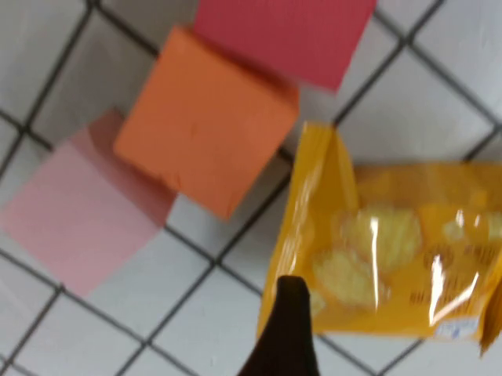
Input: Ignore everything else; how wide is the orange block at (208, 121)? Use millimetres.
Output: 38 millimetres
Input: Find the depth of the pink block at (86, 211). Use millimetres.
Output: 138 millimetres
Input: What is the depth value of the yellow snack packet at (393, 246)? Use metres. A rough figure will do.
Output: 0.14 metres
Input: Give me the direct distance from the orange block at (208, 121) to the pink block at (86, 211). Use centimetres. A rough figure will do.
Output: 4 centimetres
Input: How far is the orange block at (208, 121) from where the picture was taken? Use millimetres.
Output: 128 millimetres
